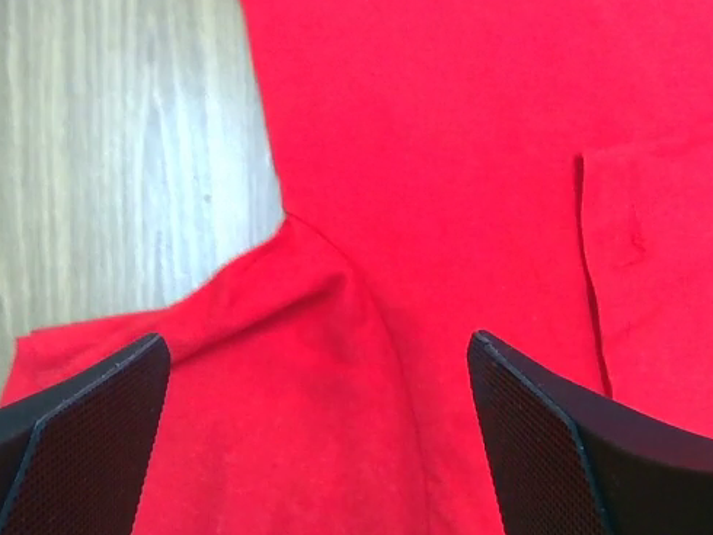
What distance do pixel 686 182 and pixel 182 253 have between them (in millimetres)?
255

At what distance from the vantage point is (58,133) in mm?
308

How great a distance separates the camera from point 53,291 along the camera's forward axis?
28.7 centimetres

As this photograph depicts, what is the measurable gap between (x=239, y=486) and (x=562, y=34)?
0.286 metres

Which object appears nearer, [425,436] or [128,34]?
[425,436]

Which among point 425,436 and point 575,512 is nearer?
point 575,512

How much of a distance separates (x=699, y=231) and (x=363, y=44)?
196 mm

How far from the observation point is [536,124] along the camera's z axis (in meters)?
0.300

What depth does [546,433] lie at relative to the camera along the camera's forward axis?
0.098 meters

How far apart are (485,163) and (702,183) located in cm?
10.7

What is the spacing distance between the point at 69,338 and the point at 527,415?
0.240 metres

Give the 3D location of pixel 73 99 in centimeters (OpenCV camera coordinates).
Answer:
(-15.8, -9.4, 31.2)

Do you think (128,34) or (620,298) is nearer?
(620,298)

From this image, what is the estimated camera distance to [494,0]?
0.317 metres

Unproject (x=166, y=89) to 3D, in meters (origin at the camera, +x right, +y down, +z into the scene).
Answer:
(-0.105, -0.098, 0.311)

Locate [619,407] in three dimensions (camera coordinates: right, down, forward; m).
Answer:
(0.044, 0.023, 0.096)

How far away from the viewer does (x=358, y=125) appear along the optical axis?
0.301 m

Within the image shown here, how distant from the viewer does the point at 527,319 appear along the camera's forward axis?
0.276 meters

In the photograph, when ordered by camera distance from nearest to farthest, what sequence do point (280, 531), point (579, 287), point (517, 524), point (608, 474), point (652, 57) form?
point (608, 474), point (517, 524), point (280, 531), point (579, 287), point (652, 57)

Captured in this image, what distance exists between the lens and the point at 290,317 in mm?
278

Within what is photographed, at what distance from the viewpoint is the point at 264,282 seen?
275 millimetres

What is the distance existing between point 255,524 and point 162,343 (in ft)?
0.484

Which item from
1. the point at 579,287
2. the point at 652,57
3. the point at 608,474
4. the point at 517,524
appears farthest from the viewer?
the point at 652,57
